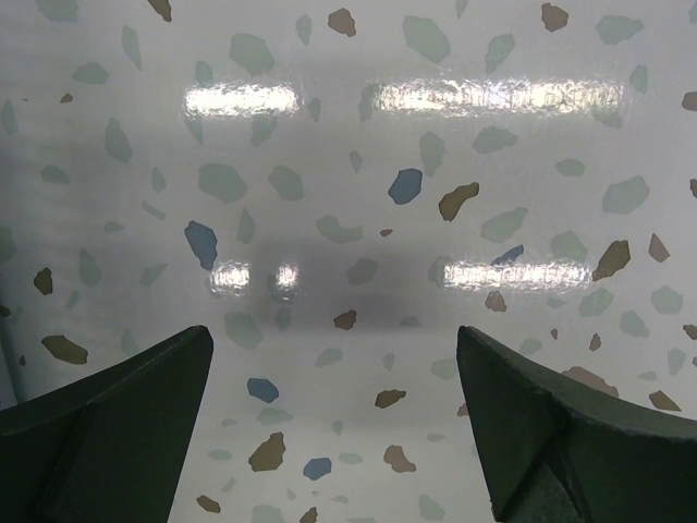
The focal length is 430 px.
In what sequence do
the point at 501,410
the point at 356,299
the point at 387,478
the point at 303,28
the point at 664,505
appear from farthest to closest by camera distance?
the point at 387,478 > the point at 356,299 > the point at 303,28 > the point at 501,410 > the point at 664,505

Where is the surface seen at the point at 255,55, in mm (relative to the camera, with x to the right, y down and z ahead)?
(-38, -80, 160)

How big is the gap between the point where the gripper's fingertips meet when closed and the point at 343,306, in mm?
40

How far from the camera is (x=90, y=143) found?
169 millimetres

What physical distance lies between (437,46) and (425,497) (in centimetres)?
21.0

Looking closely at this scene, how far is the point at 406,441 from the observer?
0.208 m

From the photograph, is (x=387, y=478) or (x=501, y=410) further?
(x=387, y=478)

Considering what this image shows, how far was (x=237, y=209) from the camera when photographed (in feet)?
0.578

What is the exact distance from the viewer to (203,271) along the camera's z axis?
0.602ft

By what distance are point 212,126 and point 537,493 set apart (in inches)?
6.30

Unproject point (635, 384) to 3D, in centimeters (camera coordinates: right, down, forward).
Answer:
(13.2, 5.6, 19.8)

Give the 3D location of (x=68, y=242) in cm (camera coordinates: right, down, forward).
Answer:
(-12.3, -1.0, 18.0)

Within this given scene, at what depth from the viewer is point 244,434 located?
20.7 centimetres

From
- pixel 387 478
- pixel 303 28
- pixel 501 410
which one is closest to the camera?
pixel 501 410

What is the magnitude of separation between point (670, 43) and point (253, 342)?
206 mm

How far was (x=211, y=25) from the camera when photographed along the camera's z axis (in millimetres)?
157

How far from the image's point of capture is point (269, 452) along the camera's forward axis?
0.209 m

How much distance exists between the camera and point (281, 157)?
0.559ft

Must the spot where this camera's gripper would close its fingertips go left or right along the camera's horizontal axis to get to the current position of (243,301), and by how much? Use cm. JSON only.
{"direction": "left", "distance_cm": 4.1}

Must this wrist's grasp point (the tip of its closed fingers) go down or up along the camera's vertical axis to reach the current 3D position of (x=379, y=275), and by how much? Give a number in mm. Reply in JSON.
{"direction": "up", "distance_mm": 20}

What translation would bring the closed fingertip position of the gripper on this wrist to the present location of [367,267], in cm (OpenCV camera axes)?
(1.3, -2.3, 3.5)

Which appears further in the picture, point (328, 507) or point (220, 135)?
point (328, 507)

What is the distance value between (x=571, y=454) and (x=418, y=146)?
12.6cm

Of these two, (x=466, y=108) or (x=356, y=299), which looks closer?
(x=466, y=108)

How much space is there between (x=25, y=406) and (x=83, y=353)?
0.131 m

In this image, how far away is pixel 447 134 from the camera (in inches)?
6.61
